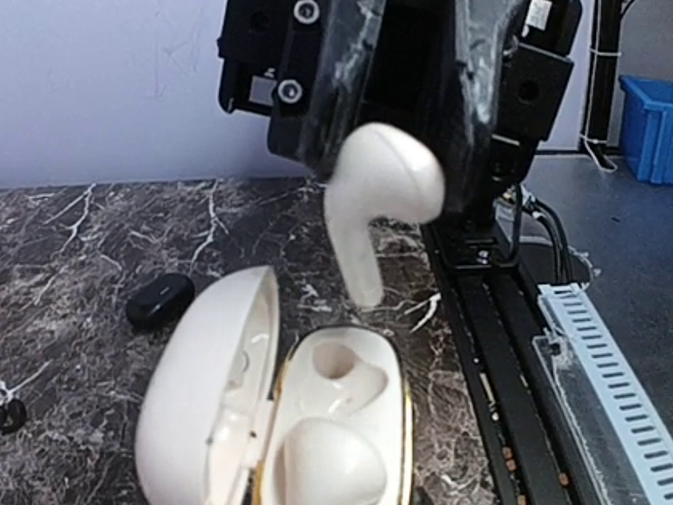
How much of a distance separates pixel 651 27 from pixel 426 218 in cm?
100.5

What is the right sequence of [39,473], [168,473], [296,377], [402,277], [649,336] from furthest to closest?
[402,277] > [649,336] > [39,473] > [296,377] > [168,473]

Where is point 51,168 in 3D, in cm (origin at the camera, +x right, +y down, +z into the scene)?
(-43.6, -12.5, 75.7)

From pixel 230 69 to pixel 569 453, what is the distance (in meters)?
0.29

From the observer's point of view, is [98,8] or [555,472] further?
[98,8]

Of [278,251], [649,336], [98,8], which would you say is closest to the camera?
[649,336]

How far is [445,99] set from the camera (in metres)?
0.08

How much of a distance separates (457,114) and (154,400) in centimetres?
6.0

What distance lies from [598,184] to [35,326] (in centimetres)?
65.3

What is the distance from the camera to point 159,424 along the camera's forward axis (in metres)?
0.07

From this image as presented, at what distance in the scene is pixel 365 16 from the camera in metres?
0.09

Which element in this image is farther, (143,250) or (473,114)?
(143,250)

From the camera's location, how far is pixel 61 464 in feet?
0.98

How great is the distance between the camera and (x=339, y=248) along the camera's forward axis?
0.09m

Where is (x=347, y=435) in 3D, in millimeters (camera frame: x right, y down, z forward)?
(2, 26, 76)

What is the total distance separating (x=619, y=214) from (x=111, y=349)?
21.21 inches

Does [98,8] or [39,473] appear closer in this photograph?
[39,473]

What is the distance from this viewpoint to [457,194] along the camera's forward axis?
0.269 feet

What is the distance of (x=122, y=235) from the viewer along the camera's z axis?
557 millimetres

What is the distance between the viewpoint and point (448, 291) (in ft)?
1.51

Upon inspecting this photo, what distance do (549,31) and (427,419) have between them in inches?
10.13

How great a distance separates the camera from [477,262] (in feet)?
1.58

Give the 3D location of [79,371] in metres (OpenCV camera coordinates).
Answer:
(-0.191, 0.091, 0.373)
